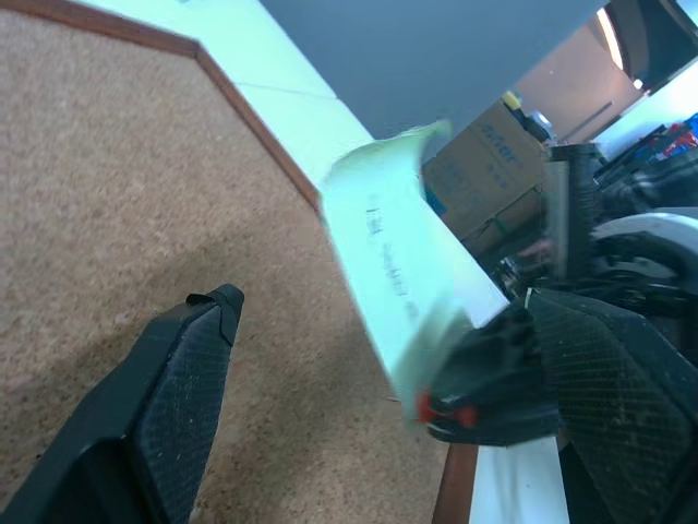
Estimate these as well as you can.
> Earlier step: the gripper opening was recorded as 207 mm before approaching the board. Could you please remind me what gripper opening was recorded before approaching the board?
207 mm
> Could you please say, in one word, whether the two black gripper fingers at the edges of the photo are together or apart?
Apart
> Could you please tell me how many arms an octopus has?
An octopus has eight arms.
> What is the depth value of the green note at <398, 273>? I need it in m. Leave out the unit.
0.117
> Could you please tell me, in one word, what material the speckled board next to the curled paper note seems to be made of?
Cork
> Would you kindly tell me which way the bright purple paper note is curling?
The note is pale green, not purple.
